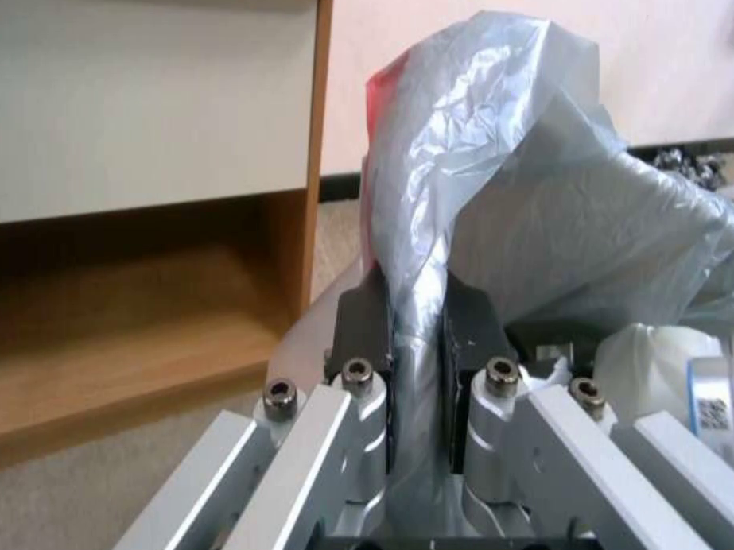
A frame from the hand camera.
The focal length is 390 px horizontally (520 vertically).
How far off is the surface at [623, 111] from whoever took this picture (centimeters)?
115.4 centimeters.
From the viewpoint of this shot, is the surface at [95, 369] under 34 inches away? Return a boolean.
True
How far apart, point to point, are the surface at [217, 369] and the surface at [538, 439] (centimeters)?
49.7 centimeters.
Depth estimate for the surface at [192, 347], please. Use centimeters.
52.5 centimeters.
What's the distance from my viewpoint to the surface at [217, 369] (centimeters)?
51.1 centimeters.
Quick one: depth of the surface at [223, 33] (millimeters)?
301 millimeters.
